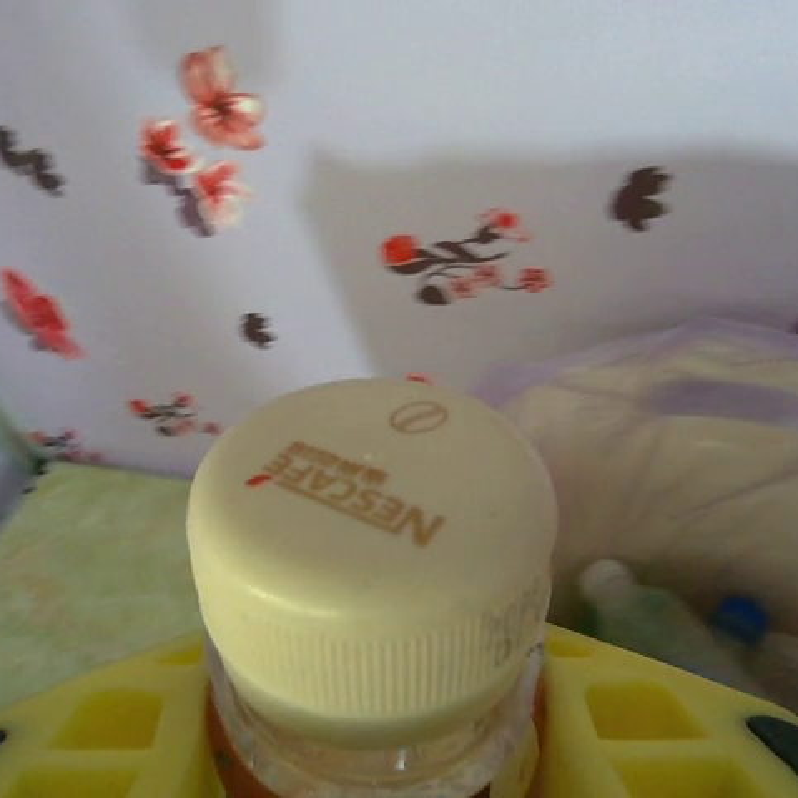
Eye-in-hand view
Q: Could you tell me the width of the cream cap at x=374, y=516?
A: To fit around the cream cap at x=374, y=516, the fingers should spread 32 mm.
